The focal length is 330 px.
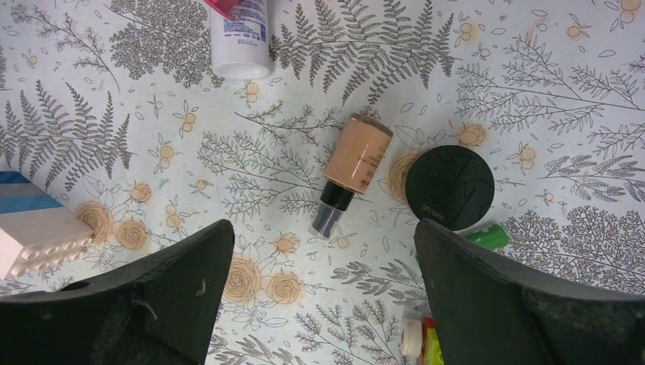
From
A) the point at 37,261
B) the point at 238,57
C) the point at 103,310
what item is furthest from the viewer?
the point at 37,261

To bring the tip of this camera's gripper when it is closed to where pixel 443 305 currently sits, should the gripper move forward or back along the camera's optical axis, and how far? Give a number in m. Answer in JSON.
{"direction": "back", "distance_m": 0.034}

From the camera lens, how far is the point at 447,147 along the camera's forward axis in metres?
0.235

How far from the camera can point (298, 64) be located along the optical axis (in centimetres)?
27.2

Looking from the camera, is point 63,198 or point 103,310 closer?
point 103,310

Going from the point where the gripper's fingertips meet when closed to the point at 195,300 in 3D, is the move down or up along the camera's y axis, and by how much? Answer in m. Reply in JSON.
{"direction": "down", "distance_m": 0.019}

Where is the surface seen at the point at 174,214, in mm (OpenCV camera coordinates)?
(-134, 25, 290)

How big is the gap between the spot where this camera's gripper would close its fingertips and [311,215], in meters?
0.127

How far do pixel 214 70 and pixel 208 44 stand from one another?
0.168 feet

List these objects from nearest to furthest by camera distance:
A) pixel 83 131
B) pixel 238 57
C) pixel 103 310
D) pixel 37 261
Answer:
pixel 103 310, pixel 238 57, pixel 37 261, pixel 83 131

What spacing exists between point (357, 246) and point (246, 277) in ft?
0.326

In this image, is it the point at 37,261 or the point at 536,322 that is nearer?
the point at 536,322

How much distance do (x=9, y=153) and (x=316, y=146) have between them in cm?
29.3

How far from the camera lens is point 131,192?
0.294m

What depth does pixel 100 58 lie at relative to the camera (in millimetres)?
293

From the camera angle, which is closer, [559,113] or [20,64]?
[559,113]

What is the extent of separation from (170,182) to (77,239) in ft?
0.306

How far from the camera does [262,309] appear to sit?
11.18 inches

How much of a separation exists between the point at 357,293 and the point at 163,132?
8.62 inches

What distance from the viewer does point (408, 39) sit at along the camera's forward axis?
10.29 inches

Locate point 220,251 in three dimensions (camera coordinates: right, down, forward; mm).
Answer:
(-42, 26, 131)

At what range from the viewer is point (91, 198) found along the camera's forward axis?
29.9cm

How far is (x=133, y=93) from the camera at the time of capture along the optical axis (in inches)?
11.44

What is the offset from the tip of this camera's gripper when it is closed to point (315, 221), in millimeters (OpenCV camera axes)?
(-7, 9, 105)

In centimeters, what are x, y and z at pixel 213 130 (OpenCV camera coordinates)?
(-9.7, -4.8, 28.3)

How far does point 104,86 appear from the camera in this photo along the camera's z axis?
0.963 feet

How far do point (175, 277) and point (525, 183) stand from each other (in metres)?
0.258
